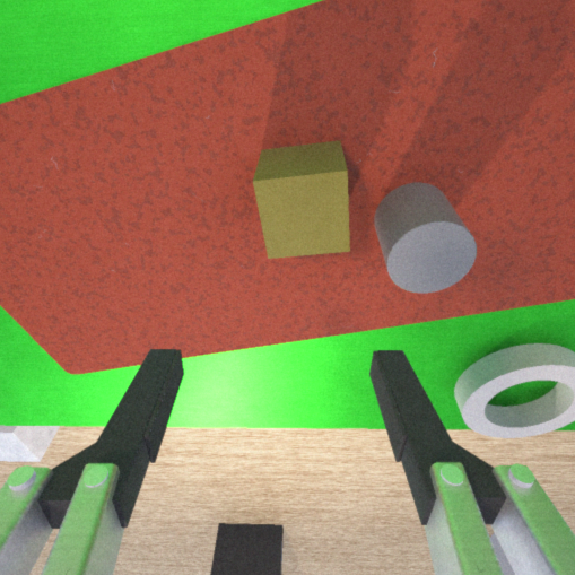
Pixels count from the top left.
Operator: I need the actual distance from the cube seen at (303, 199) to the cylinder seen at (423, 238), not the on-screen one.
Options: 0.039 m | 0.069 m
Robot: 0.069 m
Operator: Which is at a greater distance from the camera, the cube seen at (303, 199) or the spot at (188, 281)?
Options: the cube seen at (303, 199) | the spot at (188, 281)
Robot: the spot at (188, 281)
Operator: What distance separates the cylinder seen at (423, 238) from the camera?
Options: 0.075 m | 0.046 m | 0.123 m | 0.200 m
Robot: 0.200 m
Operator: Given the spot at (479, 227) and the spot at (186, 521), return the one closer to the camera.
Options: the spot at (479, 227) | the spot at (186, 521)
Robot: the spot at (479, 227)
Operator: What is the depth value of the spot at (223, 517)?
Options: 2.386 m | 9.461 m | 4.752 m | 18.839 m
Robot: 2.386 m
Operator: For this image, determine the depth of the spot at (38, 72).
Options: 0.356 m | 0.619 m | 0.117 m | 0.204 m
Robot: 0.204 m
Operator: Give the depth of the spot at (79, 148) relative to the camera.
Options: 0.095 m | 0.147 m | 0.061 m | 0.229 m
Robot: 0.229 m
